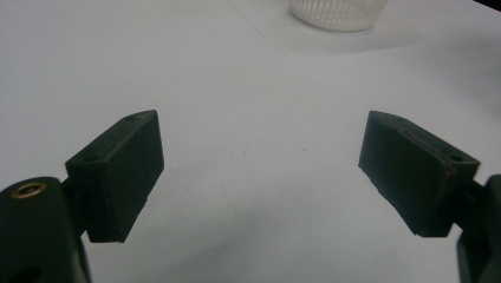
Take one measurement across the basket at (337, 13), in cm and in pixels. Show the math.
Actual span: about 11.1 cm
Edge pixels: (294, 15), (379, 15)
Apparent span = 379 - 294 = 85 px
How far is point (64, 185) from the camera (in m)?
0.07
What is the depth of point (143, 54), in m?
0.23
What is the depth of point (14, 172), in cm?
13.2
